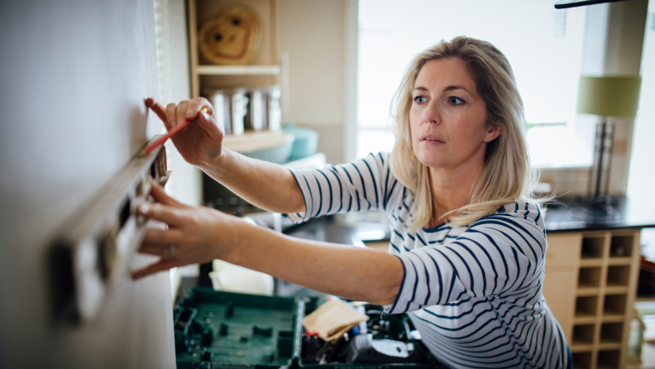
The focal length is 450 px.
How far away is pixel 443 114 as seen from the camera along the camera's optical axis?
1065mm

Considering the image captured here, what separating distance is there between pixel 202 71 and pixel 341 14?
1.18 meters

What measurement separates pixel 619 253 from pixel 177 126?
279cm

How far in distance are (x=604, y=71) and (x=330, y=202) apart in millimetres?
2871

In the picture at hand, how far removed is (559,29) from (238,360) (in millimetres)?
3183

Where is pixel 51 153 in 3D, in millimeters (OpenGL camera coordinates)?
(-264, 30, -426)

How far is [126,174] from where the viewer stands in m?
0.57

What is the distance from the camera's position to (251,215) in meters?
2.25

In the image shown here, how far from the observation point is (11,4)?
1.18 feet

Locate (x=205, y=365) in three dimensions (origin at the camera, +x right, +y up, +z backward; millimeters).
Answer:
(-321, -475, -1172)

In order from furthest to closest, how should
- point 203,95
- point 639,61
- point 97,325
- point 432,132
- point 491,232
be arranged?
point 639,61 → point 203,95 → point 432,132 → point 491,232 → point 97,325

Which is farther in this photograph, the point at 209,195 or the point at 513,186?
the point at 209,195

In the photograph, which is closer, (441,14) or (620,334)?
(620,334)

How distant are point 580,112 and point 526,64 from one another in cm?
60

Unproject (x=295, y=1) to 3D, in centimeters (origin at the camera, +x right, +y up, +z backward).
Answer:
(-22, 126, -306)

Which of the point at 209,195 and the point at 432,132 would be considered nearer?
the point at 432,132

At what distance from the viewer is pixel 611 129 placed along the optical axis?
9.99ft

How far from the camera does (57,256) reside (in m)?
0.43

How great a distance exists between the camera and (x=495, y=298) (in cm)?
103

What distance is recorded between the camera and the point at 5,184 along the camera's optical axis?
1.17ft

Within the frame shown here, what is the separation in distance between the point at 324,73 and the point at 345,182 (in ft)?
6.94

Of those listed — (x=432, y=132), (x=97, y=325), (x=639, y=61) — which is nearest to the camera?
(x=97, y=325)

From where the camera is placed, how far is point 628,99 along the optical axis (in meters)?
2.65
